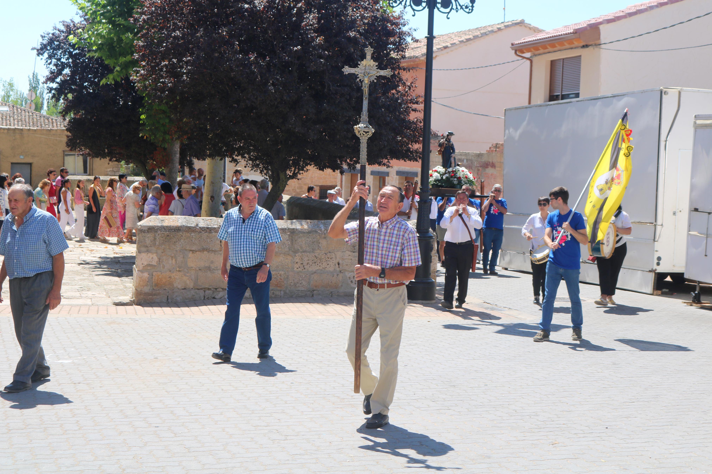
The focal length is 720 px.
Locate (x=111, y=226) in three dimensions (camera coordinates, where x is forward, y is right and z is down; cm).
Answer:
(1939, -659, -28)

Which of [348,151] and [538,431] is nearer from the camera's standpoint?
[538,431]

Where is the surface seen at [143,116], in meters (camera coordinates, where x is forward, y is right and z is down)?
(16.70, -4.94, -2.81)

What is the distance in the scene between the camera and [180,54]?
41.5ft

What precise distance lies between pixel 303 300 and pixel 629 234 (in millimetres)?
5265

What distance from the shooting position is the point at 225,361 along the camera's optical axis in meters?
7.09

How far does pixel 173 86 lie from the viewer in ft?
41.7

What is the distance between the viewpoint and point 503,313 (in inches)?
424

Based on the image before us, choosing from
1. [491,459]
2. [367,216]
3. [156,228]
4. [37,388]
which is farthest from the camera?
[367,216]

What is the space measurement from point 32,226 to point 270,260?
2249mm

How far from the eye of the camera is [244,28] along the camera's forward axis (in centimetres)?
1258

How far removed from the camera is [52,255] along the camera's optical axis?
19.6 ft

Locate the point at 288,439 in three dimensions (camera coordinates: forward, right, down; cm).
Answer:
(489, -46, 138)

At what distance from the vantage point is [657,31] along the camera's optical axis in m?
21.2

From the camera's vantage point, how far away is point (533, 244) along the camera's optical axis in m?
11.8

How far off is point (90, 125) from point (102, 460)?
19607mm

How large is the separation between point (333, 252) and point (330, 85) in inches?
129

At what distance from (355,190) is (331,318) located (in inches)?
190

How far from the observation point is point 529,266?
51.6ft

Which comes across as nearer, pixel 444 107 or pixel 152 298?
pixel 152 298

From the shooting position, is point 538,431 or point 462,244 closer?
point 538,431

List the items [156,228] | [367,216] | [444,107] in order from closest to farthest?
[156,228] < [367,216] < [444,107]

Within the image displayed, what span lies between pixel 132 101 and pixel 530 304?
14.8m
